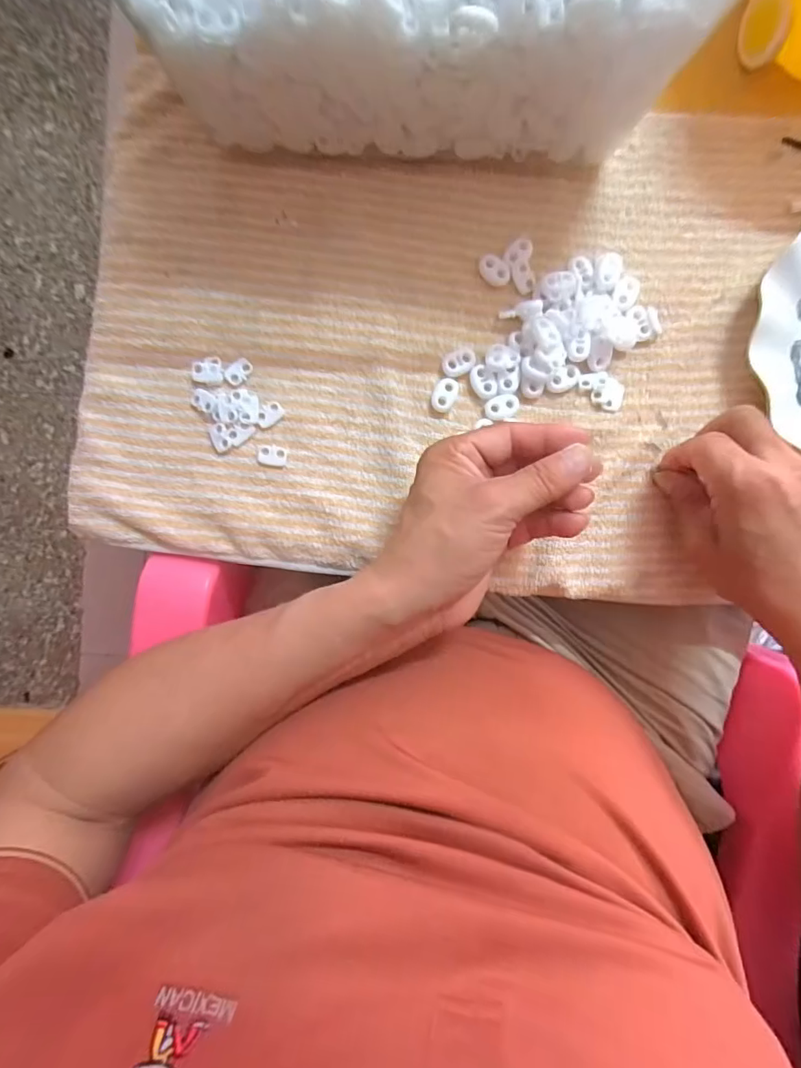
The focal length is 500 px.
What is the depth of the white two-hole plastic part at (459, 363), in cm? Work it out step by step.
Edges: (441, 363), (476, 363)
Real size: about 2.3 cm
Apparent size = 476 - 441 = 35 px
Distance = focal length * real size / apparent size = 500 * 2.3 / 35 = 32.9 cm
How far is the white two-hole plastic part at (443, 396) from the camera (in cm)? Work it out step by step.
Edges: (444, 377), (444, 414)
Real size: about 2.4 cm
Apparent size = 414 - 377 = 37 px
Distance = focal length * real size / apparent size = 500 * 2.4 / 37 = 32.4 cm
